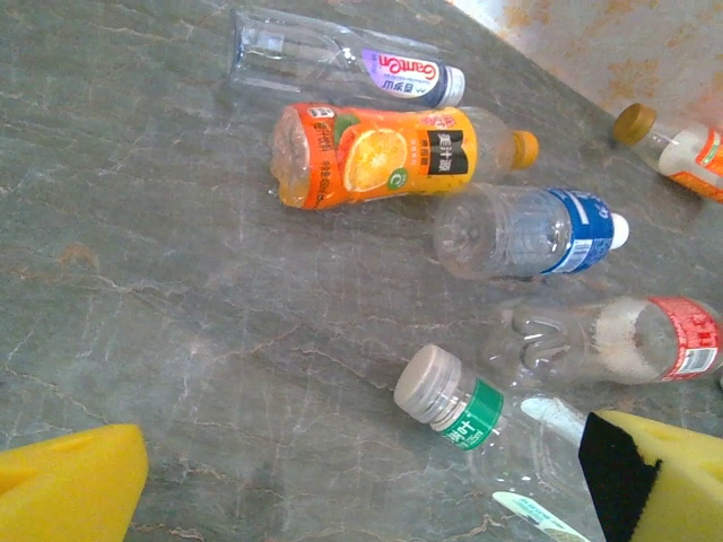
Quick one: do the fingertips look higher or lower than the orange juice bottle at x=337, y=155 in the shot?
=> In the shot, the fingertips appear lower than the orange juice bottle at x=337, y=155.
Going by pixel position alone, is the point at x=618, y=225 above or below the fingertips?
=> The point at x=618, y=225 appears above the fingertips in the photo.
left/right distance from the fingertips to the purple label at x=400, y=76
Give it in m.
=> For the purple label at x=400, y=76: 0.026 m to the right.
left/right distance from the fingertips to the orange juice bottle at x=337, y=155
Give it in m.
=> For the orange juice bottle at x=337, y=155: 0.015 m to the left.
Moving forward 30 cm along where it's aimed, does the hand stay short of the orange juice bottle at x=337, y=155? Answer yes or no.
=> no
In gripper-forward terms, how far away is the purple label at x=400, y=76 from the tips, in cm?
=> 27.8 cm.
